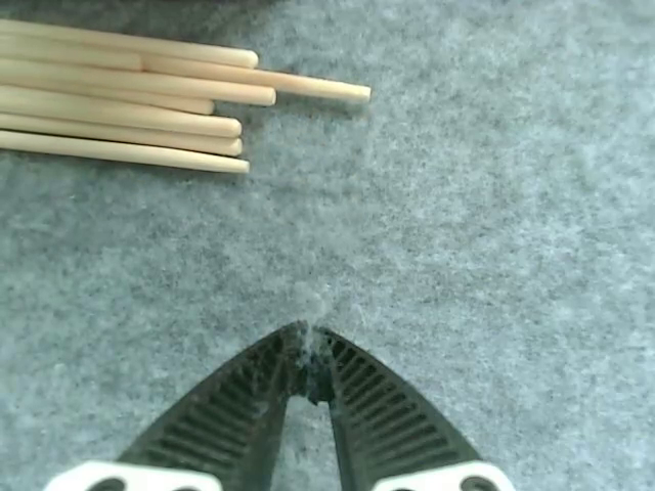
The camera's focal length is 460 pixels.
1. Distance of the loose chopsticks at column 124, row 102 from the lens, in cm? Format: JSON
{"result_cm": 14.8}
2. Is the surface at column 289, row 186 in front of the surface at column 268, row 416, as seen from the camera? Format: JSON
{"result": false}
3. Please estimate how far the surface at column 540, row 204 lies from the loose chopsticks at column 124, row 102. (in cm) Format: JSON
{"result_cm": 13.5}
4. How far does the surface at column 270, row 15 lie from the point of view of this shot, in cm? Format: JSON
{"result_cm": 15.6}
